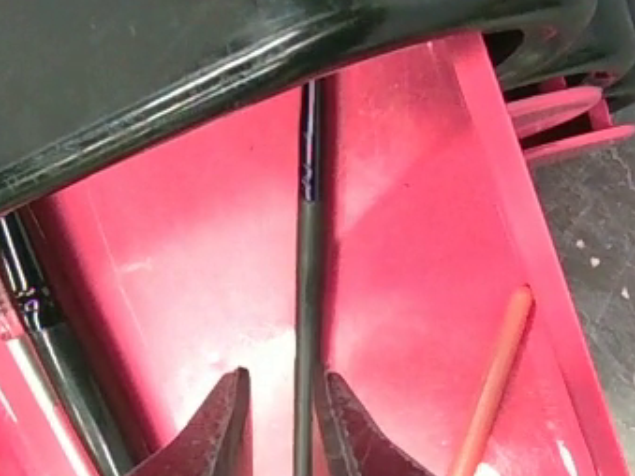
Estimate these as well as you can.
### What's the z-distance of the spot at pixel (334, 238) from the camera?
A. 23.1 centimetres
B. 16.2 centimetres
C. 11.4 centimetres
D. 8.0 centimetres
B

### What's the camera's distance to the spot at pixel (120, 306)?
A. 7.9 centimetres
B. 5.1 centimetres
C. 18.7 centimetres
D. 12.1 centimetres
C

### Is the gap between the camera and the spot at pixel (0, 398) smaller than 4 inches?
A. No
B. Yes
A

